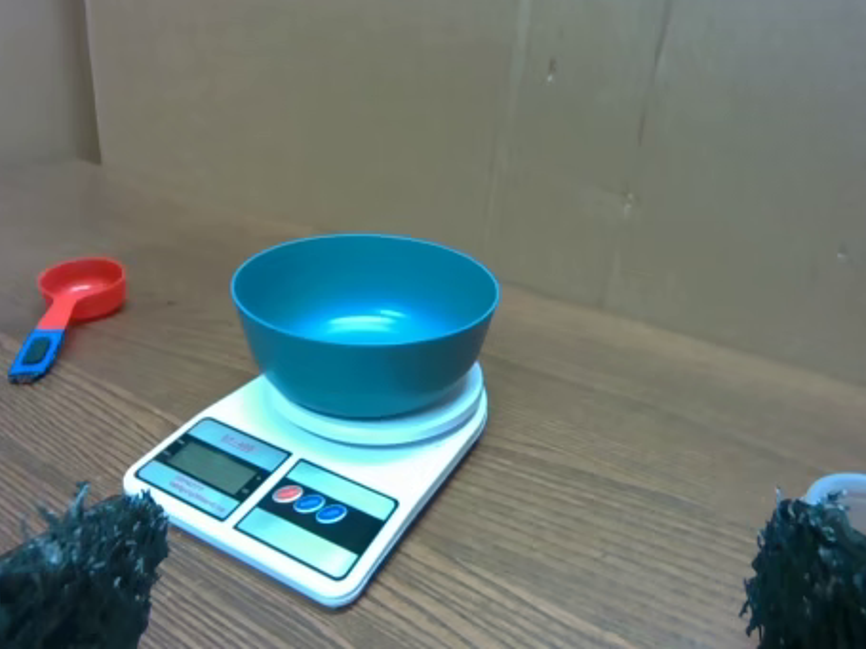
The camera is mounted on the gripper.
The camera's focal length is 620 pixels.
> Measure the width of the blue bowl from the image.
It measures about 0.14 m.
> Which has the larger depth value, the white scale or the blue bowl?
The blue bowl is deeper.
> How far apart are the blue bowl at pixel (364, 307) and the white scale at pixel (292, 486) in real space, point to point?
0.17 m
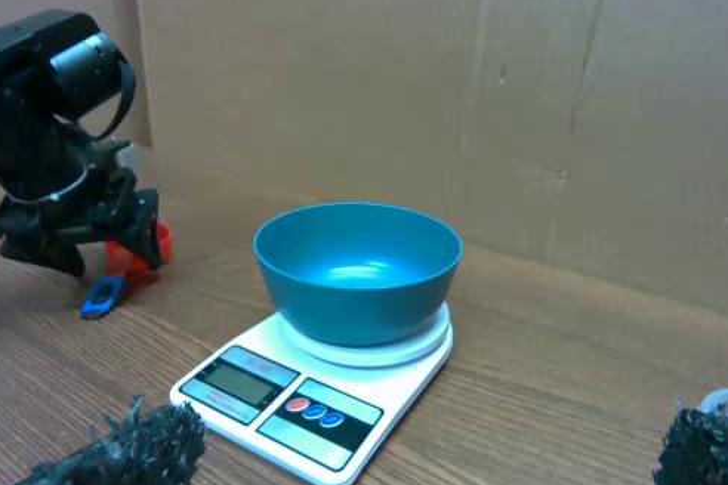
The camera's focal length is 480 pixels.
> Which has the larger depth value, the blue bowl or the white scale?
The blue bowl is deeper.
> How far apart are the blue bowl at pixel (360, 259) and the white scale at pixel (308, 399) in real space, point to point?
0.17 m
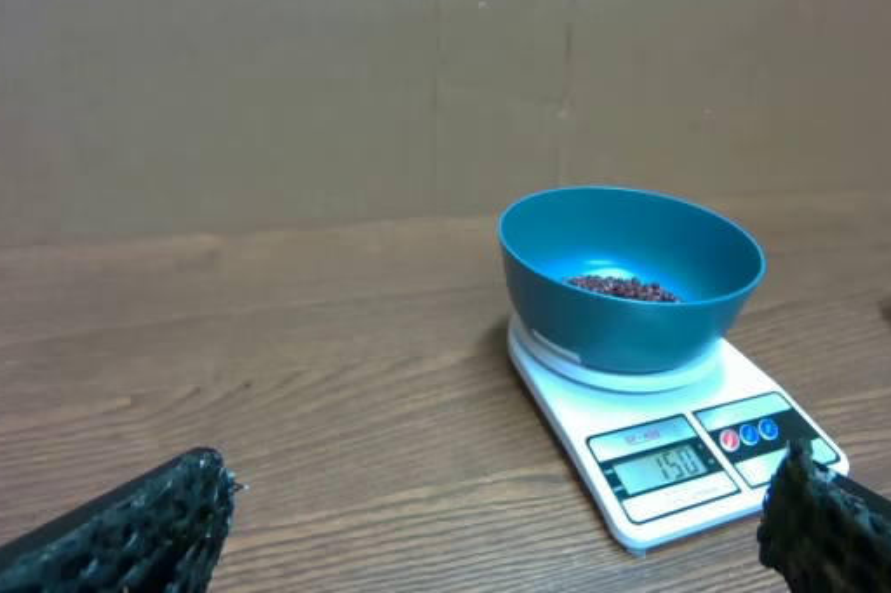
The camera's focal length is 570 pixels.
> Which has the larger depth value, the blue bowl or the white scale?
The blue bowl is deeper.
> How far apart are the white scale at pixel (674, 435) and the blue bowl at pixel (601, 230) in real space, point to point?
0.17 m
